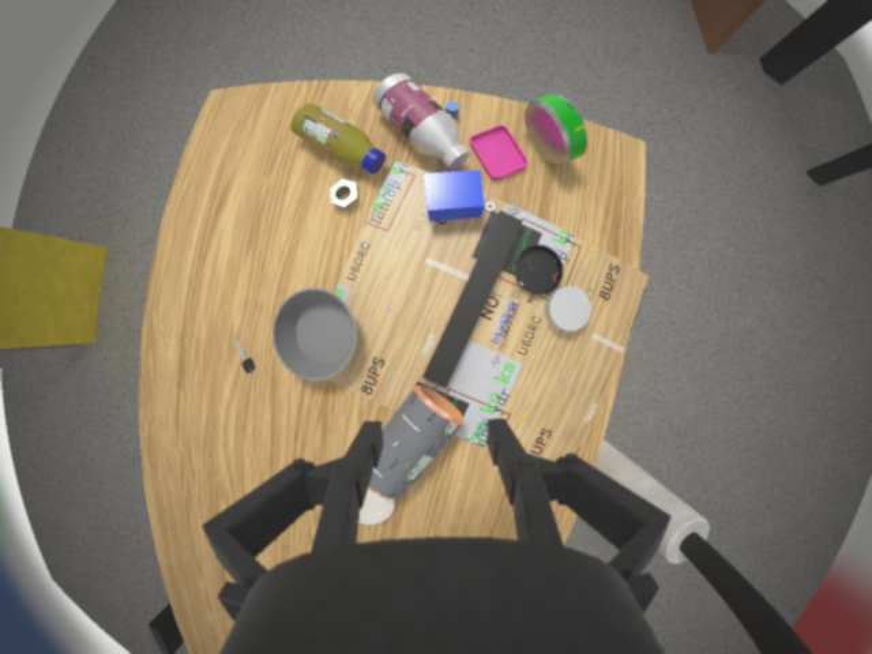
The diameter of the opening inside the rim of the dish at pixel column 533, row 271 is 5.4 centimeters.
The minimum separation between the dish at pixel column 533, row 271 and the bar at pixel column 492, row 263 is 1.1 centimeters.
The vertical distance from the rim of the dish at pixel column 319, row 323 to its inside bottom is 3.6 centimeters.
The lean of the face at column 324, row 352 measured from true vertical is 90°.
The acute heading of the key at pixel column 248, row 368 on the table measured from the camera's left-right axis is 60°.
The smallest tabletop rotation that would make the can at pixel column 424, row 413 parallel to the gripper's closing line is 53°.
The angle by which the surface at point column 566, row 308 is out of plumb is 90°.
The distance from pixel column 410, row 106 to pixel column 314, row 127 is 12.0 centimeters.
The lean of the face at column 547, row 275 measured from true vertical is 90°.
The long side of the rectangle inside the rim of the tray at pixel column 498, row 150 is 6.2 centimeters.
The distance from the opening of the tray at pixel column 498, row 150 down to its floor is 0.8 centimeters.
